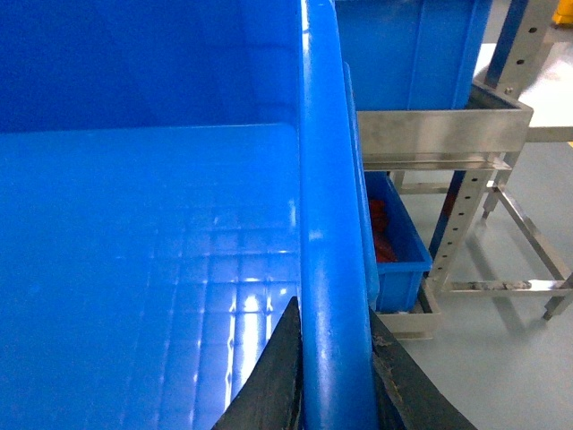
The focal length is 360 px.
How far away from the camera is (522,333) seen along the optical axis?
109.3cm

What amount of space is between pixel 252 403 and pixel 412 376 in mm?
32

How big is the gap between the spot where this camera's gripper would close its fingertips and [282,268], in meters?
0.15

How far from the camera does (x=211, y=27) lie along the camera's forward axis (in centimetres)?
25.1

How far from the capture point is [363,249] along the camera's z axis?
0.09 metres

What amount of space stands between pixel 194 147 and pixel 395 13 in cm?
33.5

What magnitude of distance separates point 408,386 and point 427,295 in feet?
3.21

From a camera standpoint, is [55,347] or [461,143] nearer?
[55,347]

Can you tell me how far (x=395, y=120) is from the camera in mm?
559

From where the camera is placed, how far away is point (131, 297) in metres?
0.25

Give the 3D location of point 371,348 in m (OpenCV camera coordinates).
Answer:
(0.017, 0.027, 0.078)

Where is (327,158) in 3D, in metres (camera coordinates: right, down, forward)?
(0.010, -0.019, 0.106)

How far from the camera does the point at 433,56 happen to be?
1.653 feet

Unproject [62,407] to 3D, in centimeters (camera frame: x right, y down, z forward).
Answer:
(-13.9, 11.2, 21.7)

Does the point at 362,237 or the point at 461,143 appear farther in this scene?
the point at 461,143

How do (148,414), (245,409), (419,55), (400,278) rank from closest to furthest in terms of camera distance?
(245,409) < (148,414) < (419,55) < (400,278)

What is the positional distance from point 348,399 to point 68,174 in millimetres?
315

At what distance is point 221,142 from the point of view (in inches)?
12.12

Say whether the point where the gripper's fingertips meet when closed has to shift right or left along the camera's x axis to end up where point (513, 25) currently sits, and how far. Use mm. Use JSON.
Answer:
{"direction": "right", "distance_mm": 311}

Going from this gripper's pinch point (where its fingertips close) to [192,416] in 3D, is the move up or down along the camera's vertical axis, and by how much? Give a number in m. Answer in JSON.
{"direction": "down", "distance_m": 0.091}

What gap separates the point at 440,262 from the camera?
0.92m

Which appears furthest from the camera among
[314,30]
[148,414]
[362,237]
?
[148,414]

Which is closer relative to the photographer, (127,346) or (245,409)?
(245,409)

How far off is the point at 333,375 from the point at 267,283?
178 mm

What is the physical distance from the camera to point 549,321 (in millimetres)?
1115

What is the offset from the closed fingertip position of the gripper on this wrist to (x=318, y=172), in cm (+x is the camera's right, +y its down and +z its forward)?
(-0.2, -3.7, 0.3)

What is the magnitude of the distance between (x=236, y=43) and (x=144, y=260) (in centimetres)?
17.2
